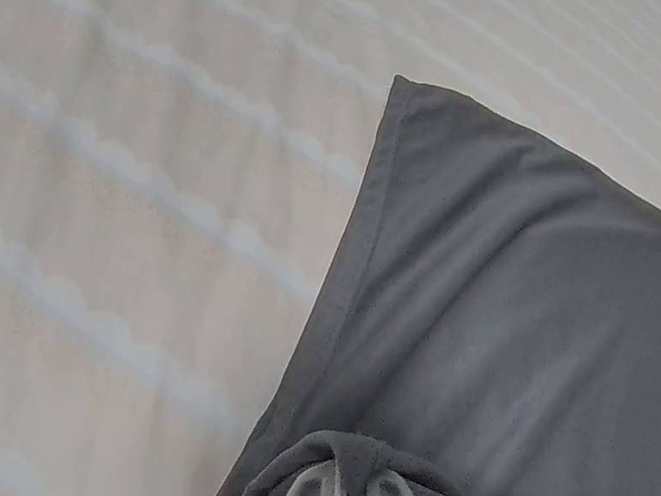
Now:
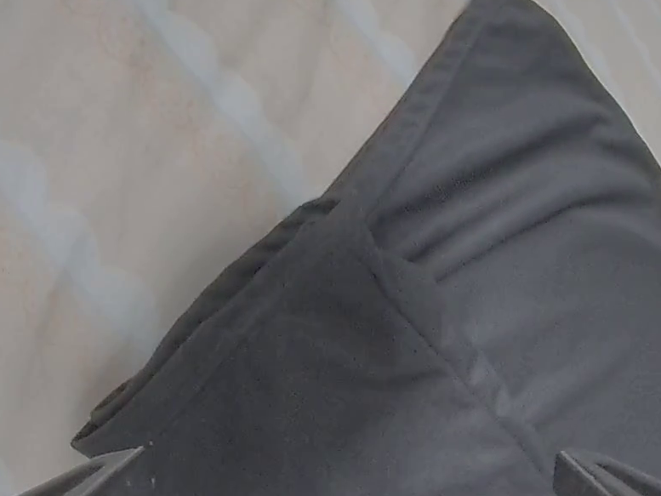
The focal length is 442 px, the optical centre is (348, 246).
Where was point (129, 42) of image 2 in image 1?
[158, 221]
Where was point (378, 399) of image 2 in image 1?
[410, 418]
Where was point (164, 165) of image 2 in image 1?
[207, 297]
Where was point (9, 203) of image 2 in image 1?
[108, 351]
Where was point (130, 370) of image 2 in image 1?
[223, 444]
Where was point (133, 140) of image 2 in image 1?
[181, 287]
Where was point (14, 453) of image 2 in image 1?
out of view
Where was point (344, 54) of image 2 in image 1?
[306, 181]
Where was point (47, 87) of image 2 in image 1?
[111, 266]
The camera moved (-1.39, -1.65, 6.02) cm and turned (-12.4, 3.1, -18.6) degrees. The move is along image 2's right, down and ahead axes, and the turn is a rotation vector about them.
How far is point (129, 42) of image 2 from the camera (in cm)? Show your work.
Match in image 1: (158, 221)
Lens distortion: too large to triangulate
Depth ≈ 14.2 cm
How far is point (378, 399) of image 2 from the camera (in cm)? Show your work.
Match in image 1: (410, 418)
Lens distortion: too large to triangulate
Depth ≈ 16.7 cm
